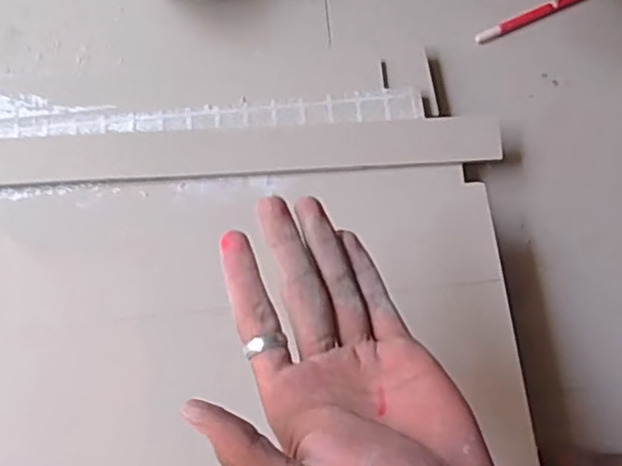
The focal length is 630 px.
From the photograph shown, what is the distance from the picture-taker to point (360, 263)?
12.83 inches

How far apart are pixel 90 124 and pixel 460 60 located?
13.57 inches

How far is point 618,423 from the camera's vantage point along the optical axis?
0.521 metres

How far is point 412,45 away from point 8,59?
381mm

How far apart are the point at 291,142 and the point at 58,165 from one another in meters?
0.195

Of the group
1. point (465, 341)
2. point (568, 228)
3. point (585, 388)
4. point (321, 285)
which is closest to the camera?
point (321, 285)

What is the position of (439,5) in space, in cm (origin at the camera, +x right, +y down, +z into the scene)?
(12.3, -21.8, 63.2)

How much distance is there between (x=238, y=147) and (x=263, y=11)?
16.8 cm

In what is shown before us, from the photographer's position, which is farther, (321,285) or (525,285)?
(525,285)

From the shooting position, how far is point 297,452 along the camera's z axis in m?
0.272

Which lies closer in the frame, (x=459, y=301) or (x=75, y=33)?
(x=459, y=301)

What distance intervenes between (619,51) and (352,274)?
1.520ft

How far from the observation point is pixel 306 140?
53.9cm

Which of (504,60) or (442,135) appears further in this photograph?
(504,60)

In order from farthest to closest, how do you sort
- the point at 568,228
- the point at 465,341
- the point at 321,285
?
the point at 568,228 → the point at 465,341 → the point at 321,285

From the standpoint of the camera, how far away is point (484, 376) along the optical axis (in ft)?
1.503

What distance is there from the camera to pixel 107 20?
61.3 cm

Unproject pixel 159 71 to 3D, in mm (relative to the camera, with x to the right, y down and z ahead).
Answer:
(-144, -152, 605)

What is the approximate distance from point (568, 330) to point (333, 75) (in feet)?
1.024

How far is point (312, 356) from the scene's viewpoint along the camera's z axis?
305 millimetres

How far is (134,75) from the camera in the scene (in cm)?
60.4

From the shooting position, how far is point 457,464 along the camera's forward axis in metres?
0.274

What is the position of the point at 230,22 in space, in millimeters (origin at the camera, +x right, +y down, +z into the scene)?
(-77, -198, 614)
